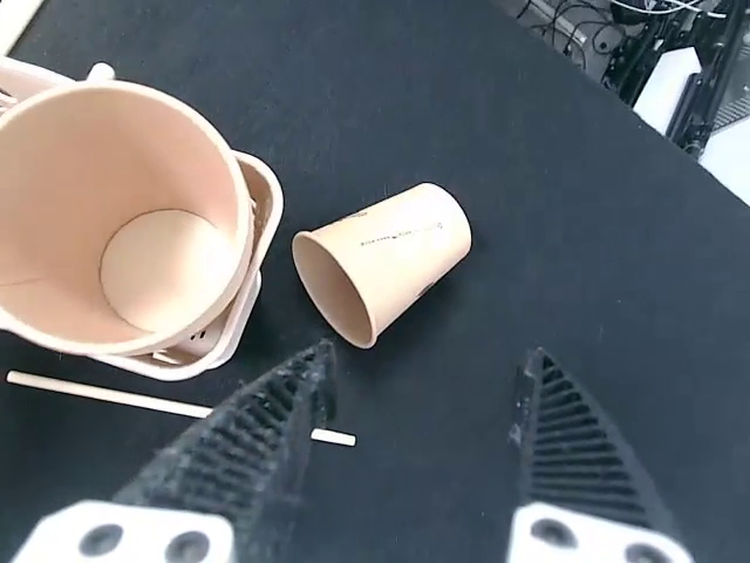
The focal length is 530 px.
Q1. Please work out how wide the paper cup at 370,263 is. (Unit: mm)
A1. 59 millimetres

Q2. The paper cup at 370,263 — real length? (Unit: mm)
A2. 101 millimetres

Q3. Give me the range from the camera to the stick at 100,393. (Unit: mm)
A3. 293 millimetres

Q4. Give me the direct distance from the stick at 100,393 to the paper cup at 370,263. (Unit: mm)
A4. 166 millimetres

